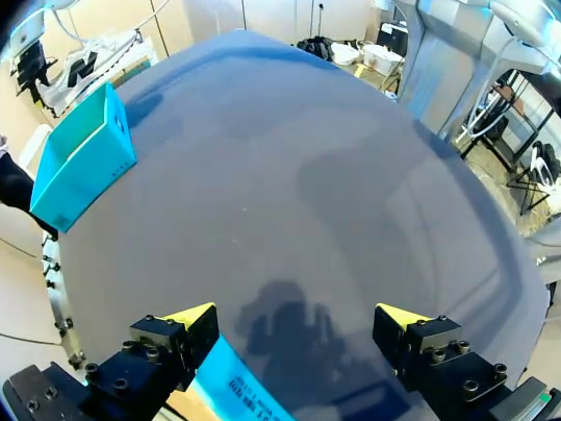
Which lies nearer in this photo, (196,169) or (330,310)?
(330,310)

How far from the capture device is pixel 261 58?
0.628m

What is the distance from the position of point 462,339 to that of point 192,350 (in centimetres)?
42.5

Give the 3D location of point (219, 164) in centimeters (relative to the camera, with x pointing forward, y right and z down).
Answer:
(41.6, -12.1, -9.2)

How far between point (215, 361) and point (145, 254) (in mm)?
224

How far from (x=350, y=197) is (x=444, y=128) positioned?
2.374ft

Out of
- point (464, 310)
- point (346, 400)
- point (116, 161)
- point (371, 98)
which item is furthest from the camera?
point (371, 98)

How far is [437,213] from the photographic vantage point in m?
0.346

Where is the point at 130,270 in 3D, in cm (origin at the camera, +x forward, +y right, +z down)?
(32.8, -28.0, 10.4)

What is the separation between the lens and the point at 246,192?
15.08 inches

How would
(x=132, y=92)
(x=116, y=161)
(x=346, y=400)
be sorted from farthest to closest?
1. (x=132, y=92)
2. (x=116, y=161)
3. (x=346, y=400)

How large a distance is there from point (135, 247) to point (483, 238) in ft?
2.304

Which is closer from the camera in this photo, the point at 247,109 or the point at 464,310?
the point at 464,310

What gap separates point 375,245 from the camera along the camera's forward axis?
32.8 centimetres

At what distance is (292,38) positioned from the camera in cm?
197.3

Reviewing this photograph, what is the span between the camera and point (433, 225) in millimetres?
335

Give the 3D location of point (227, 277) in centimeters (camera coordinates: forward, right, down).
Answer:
(31.8, -8.2, 10.1)

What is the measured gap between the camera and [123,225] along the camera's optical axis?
0.369 metres

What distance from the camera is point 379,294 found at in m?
0.293

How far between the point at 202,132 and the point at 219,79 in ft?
0.825

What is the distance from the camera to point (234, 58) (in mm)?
646

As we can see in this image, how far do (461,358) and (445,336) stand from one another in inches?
0.53

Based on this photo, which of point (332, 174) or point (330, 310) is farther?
point (332, 174)
